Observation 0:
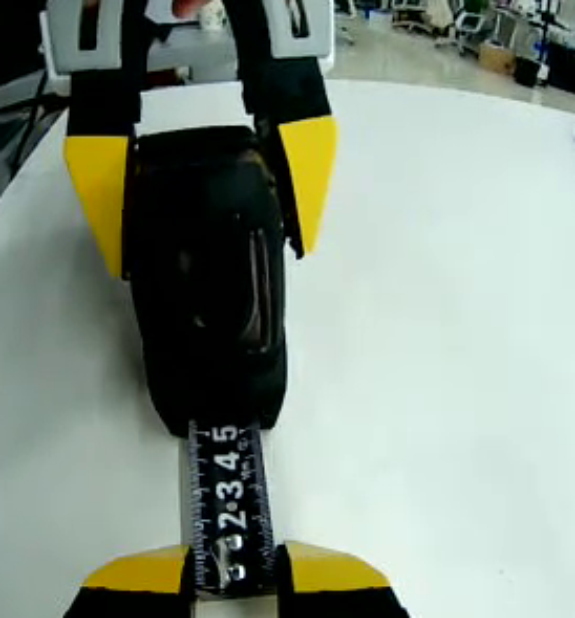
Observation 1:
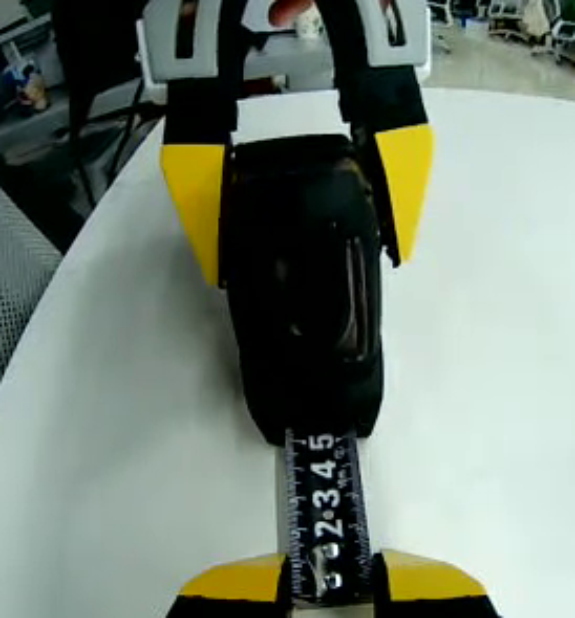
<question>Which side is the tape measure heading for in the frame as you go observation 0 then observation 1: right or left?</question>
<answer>right</answer>
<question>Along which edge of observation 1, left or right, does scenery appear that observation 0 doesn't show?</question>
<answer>left</answer>
